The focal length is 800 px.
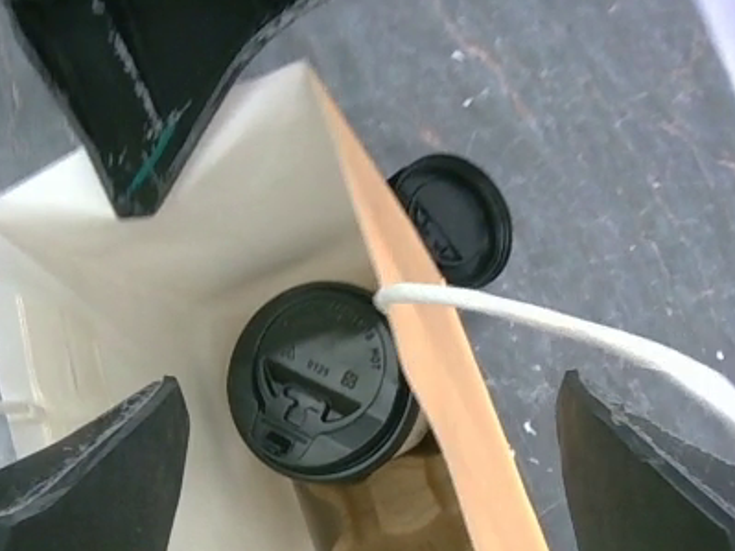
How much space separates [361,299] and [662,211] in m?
0.431

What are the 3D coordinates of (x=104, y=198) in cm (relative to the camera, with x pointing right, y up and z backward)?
(-8.1, 2.4, -24.8)

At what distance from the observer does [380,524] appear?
1.293 feet

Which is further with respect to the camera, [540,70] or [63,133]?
[540,70]

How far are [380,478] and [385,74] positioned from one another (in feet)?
1.135

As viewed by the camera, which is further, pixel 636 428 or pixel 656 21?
pixel 656 21

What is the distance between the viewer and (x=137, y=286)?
0.300 metres

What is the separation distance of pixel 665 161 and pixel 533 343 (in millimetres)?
254

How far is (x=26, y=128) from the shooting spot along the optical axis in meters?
0.496

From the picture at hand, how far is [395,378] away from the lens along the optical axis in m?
0.329

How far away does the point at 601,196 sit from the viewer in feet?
2.168

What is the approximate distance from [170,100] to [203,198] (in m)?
0.046

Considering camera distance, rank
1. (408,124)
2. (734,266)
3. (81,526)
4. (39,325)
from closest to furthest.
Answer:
1. (81,526)
2. (39,325)
3. (408,124)
4. (734,266)

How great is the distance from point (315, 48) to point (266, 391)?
0.352 m

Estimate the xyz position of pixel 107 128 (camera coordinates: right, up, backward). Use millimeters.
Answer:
(-73, 41, -227)

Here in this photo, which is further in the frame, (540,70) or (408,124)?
(540,70)

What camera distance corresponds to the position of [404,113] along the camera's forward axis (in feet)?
2.025

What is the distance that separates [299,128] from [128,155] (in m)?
0.051

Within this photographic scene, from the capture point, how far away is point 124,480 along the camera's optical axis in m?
0.111

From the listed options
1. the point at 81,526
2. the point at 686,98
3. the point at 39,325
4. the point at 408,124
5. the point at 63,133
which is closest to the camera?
the point at 81,526

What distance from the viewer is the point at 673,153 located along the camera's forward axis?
720 mm

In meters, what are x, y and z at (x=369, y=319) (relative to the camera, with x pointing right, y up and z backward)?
(0.001, -0.019, -0.339)

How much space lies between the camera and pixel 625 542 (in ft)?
0.354
